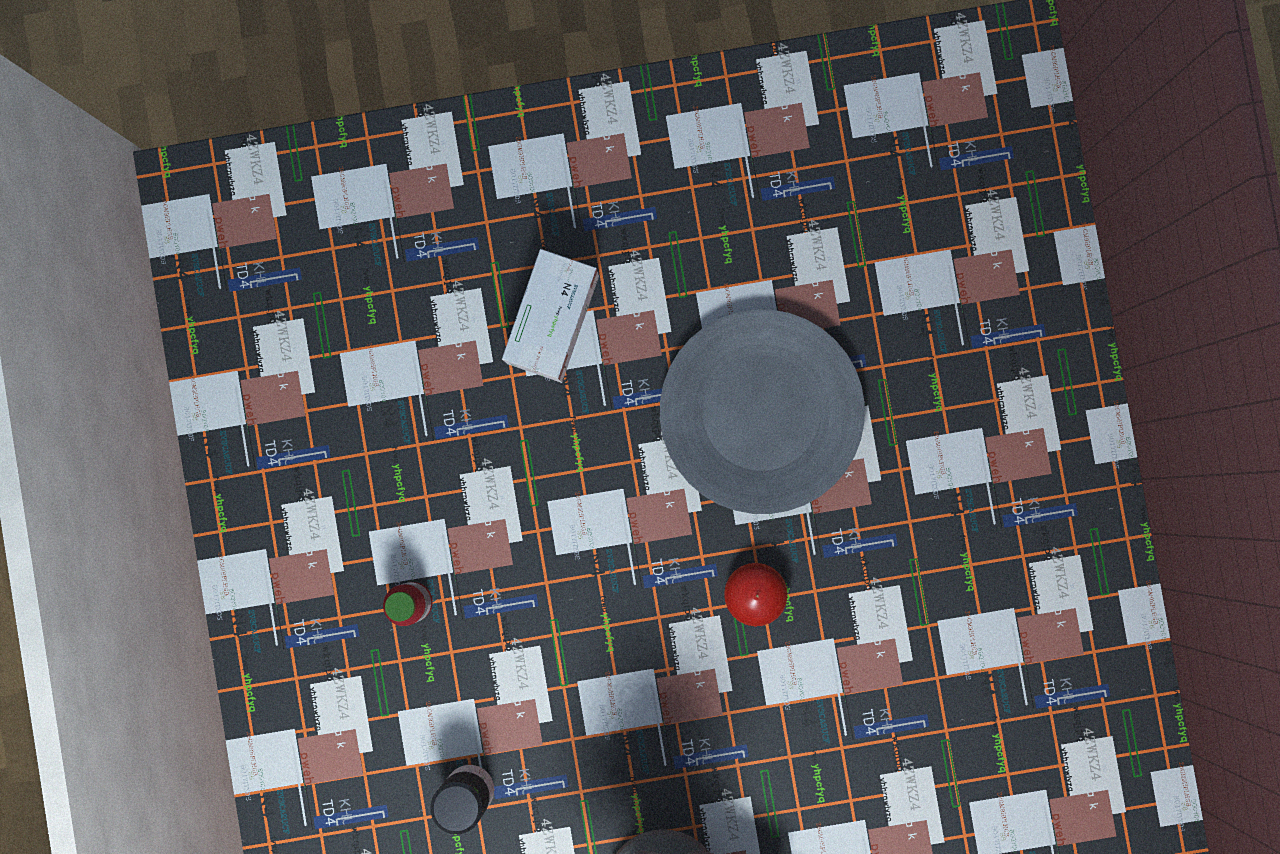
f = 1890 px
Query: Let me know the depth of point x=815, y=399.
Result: around 2.05 metres
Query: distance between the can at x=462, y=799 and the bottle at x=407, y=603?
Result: around 0.21 metres
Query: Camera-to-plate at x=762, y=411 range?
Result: around 2.05 metres
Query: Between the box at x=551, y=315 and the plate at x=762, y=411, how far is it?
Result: around 0.25 metres
